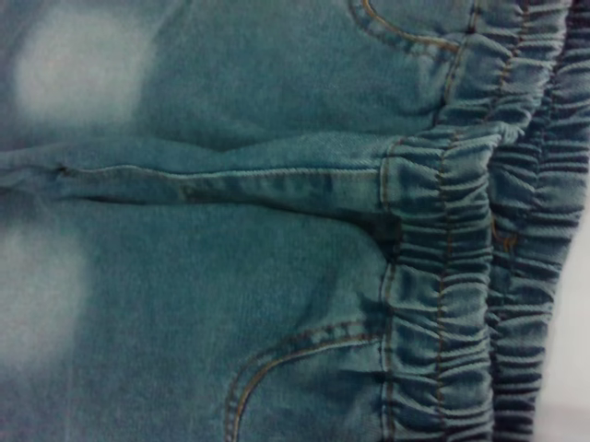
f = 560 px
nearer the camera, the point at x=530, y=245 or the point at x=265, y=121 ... The point at x=530, y=245
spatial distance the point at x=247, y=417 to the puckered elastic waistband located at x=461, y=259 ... 0.114 m
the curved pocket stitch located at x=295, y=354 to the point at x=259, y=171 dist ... 0.086 m
